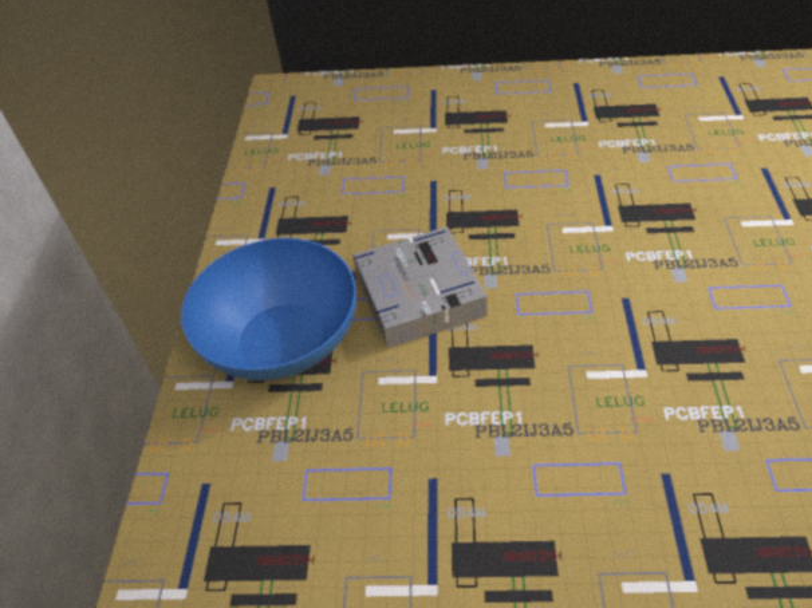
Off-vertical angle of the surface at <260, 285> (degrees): 45°
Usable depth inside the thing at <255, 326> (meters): 0.04 metres
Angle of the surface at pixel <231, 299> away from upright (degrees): 42°
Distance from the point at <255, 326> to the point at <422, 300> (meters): 0.14 metres
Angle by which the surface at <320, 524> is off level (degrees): 0°
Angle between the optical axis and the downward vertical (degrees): 41°
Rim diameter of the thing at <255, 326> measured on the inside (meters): 0.12 metres
